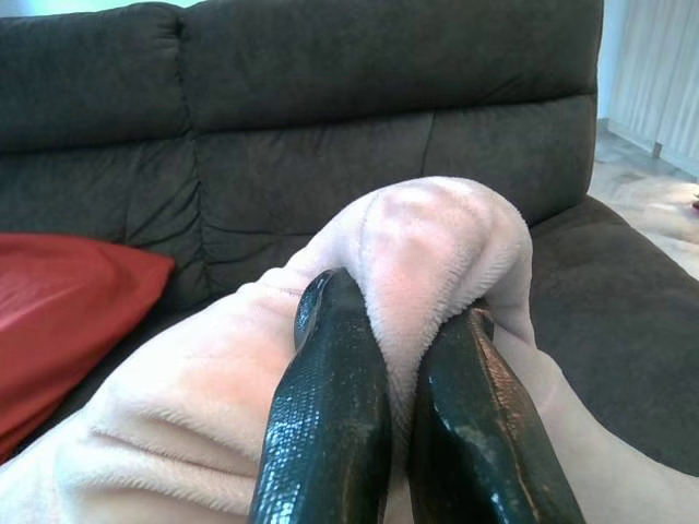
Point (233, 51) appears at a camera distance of 71.4 centimetres.
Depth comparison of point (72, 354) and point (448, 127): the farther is point (448, 127).
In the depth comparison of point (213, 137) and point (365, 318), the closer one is point (365, 318).
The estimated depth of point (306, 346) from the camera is 6.4 centimetres.
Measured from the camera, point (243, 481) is 7.8 centimetres away.
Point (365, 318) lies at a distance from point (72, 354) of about 69.8 centimetres.
